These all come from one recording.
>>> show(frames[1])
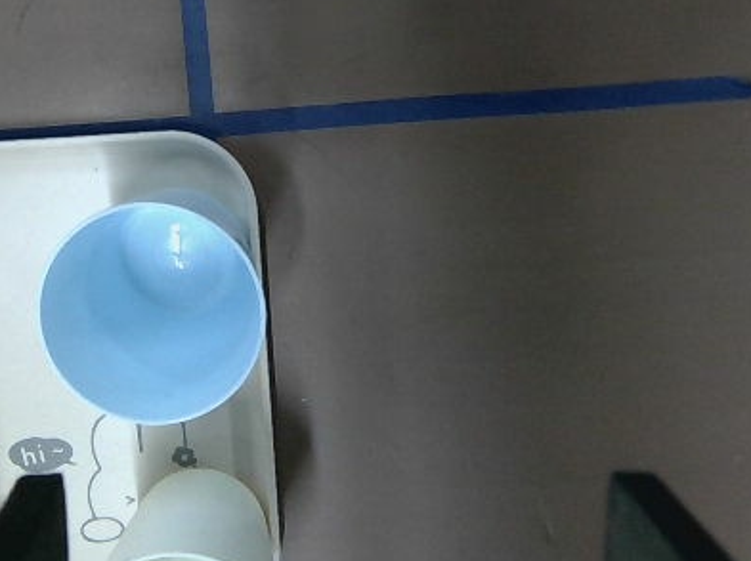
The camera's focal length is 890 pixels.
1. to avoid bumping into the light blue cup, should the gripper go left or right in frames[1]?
right
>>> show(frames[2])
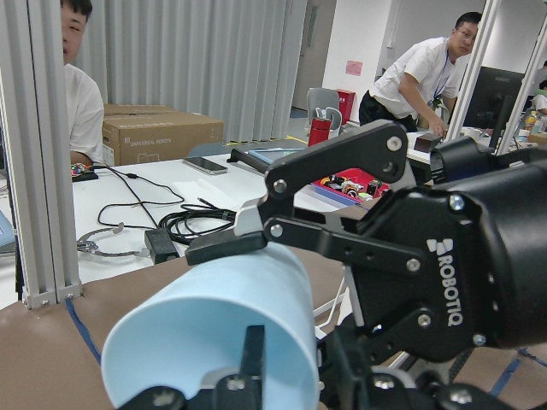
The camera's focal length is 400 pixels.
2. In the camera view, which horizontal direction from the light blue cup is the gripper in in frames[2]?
right
